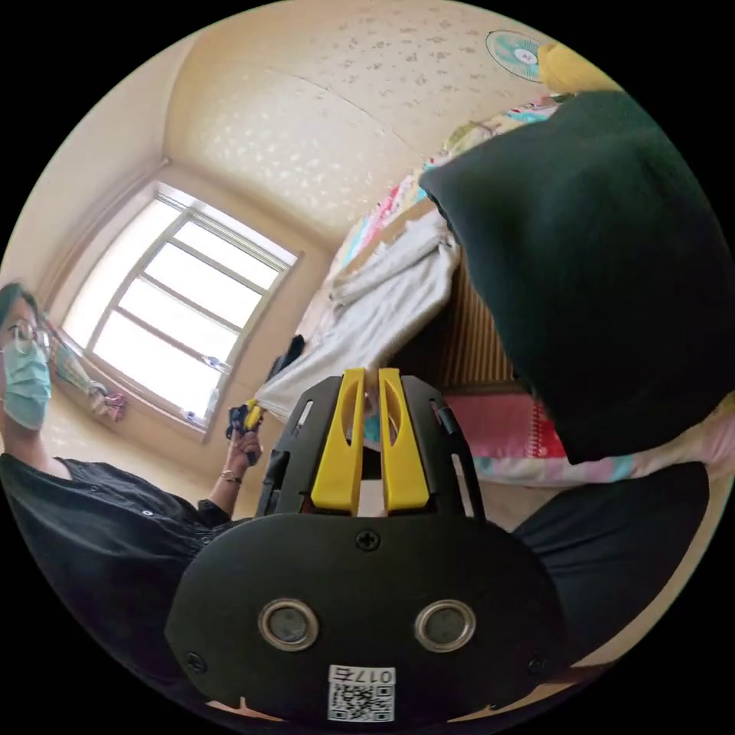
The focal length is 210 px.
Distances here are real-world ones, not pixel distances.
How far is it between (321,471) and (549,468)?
0.25 meters

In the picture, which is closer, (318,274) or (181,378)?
(181,378)

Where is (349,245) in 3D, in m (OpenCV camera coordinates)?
(-0.148, -1.094, 1.621)

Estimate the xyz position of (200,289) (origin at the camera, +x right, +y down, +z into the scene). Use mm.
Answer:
(-1761, -892, 1746)

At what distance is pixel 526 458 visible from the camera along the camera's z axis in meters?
0.19

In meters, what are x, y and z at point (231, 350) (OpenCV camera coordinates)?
(-1.313, -0.234, 1.824)

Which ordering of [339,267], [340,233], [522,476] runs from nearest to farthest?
[522,476], [339,267], [340,233]

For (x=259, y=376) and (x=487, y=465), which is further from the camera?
(x=259, y=376)

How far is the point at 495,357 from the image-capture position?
0.811ft

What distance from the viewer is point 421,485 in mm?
63

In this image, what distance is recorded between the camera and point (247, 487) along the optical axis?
1590 mm

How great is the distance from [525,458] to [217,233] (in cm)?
314.0

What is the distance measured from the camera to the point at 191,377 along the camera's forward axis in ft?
5.31

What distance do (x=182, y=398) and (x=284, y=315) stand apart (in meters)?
1.28

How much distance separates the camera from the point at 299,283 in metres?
2.11

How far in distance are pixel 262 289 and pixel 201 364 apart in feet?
3.40

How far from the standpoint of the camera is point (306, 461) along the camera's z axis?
0.227 feet

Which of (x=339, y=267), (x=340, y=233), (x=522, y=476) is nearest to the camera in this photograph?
(x=522, y=476)

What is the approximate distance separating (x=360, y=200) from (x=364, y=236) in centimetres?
72.5

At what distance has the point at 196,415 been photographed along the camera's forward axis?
5.104 ft

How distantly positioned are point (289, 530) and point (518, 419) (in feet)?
0.82

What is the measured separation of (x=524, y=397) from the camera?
0.656ft

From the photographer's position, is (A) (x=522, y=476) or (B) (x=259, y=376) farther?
(B) (x=259, y=376)
